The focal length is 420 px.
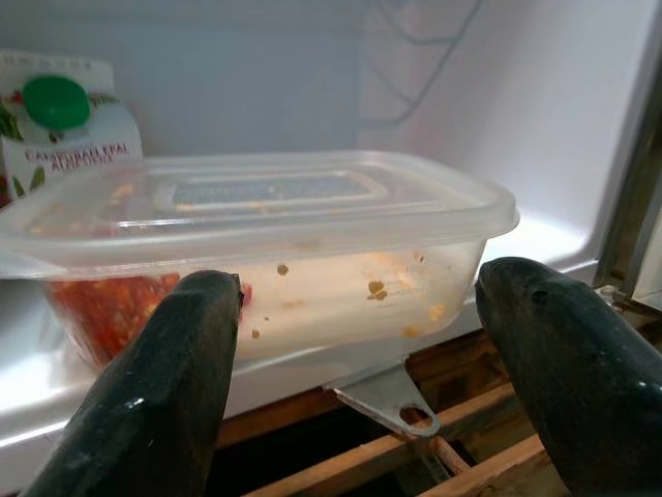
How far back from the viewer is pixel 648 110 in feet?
0.784

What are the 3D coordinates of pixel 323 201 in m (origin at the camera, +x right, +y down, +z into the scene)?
(-0.004, -0.021, 0.196)

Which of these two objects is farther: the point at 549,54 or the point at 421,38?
the point at 421,38

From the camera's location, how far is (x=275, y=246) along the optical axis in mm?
143

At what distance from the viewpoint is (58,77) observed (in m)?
0.225

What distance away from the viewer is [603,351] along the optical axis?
62 millimetres

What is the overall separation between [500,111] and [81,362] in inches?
12.30

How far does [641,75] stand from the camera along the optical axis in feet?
0.778

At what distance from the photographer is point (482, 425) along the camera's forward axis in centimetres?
19.0

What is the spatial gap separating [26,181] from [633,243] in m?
0.351

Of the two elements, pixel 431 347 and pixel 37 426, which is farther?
pixel 431 347

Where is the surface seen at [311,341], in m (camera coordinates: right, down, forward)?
(-0.008, 0.040, 0.173)

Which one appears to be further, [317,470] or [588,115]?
[588,115]

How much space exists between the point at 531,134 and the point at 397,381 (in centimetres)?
21.4

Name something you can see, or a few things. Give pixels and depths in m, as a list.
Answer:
- green cap (56, 101): 0.220 m
- container (278, 250): 0.144 m

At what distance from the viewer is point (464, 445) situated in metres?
0.182

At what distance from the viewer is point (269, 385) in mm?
172
